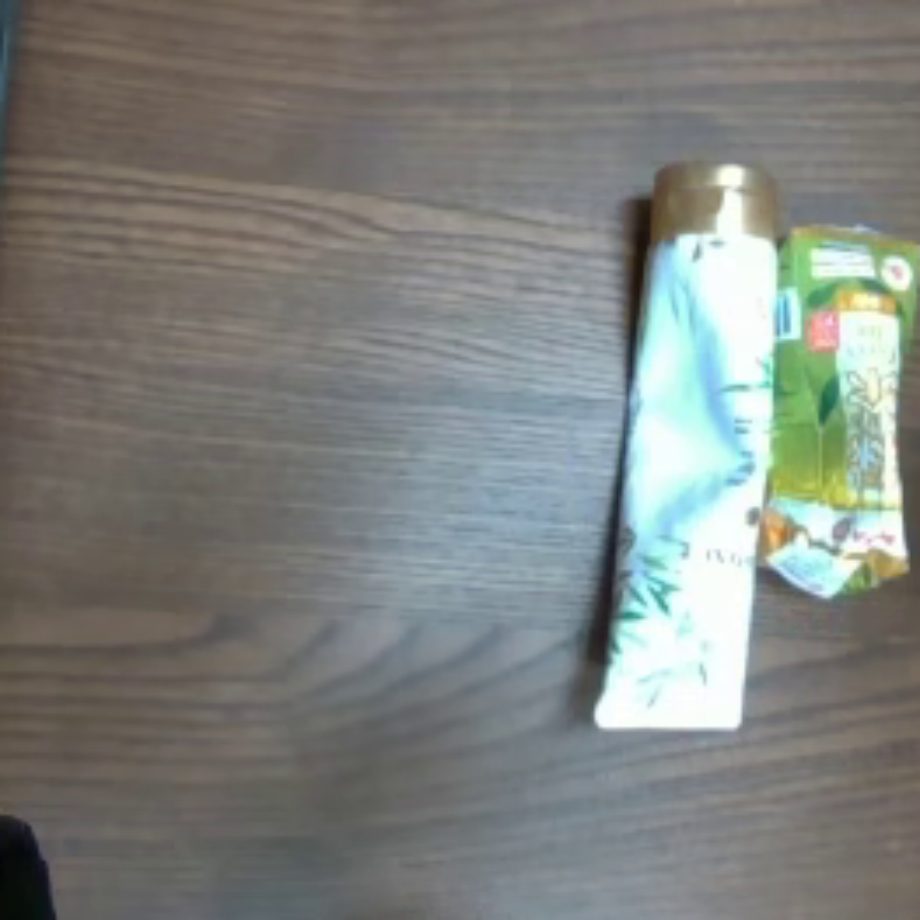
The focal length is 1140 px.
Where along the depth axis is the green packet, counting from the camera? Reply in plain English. It's roughly 16.5 inches from the lens.
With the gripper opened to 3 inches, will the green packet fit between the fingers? Yes.
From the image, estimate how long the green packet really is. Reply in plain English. I'd guess 5.5 inches.
